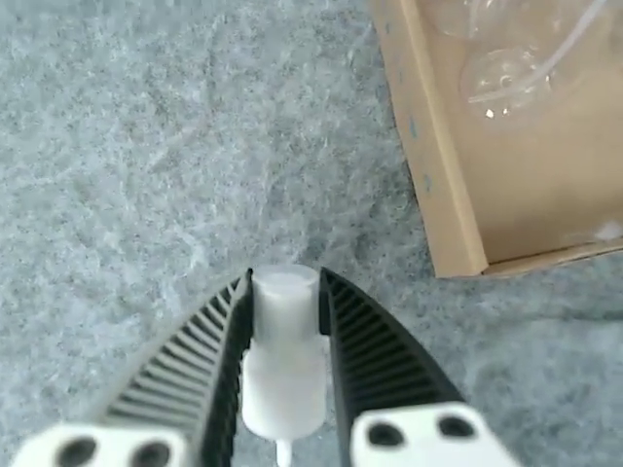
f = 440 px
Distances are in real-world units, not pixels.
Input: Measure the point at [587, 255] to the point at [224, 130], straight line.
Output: 154 mm
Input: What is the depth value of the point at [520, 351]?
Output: 177 mm
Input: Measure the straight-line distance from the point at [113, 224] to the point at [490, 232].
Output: 166 mm
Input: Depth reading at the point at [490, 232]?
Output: 189 mm
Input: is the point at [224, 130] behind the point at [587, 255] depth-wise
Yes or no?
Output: yes
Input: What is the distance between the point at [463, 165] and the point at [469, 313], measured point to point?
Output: 64 mm
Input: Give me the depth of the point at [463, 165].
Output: 194 mm
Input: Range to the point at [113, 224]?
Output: 199 mm
